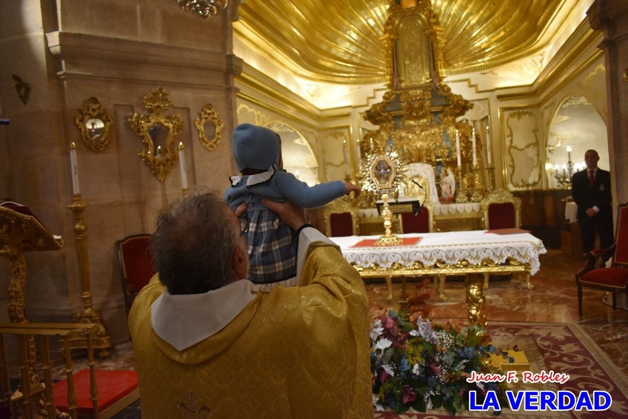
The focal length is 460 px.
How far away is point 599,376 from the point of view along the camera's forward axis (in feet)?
10.2

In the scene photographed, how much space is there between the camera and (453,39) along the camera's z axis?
35.1 feet

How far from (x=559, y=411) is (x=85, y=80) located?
188 inches

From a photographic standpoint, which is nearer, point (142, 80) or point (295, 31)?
point (142, 80)

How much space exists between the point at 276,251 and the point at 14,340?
3.85m

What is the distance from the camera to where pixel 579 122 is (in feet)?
29.7

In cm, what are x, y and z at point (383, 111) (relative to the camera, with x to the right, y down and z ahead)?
(158, -220, 1042)

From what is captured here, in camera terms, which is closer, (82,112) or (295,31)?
(82,112)

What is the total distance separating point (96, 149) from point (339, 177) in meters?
7.44

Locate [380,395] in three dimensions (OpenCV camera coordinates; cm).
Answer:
(42, 118, 294)

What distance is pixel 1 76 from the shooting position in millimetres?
4480

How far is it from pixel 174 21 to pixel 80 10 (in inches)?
38.1

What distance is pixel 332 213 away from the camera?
7.30m

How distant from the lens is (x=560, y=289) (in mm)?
5609

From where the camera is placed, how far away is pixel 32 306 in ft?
15.1

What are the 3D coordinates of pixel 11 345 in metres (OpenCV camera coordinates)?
(-2.79, 1.25, 4.26)

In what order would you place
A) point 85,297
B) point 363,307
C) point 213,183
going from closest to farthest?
1. point 363,307
2. point 85,297
3. point 213,183

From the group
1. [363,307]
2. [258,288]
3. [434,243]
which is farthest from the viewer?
[434,243]

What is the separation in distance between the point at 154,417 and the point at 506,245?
2849 millimetres

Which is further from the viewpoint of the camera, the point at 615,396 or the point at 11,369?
the point at 11,369

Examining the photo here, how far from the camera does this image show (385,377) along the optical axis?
296cm

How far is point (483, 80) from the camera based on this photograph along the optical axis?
34.7 ft

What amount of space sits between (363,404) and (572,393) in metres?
2.17
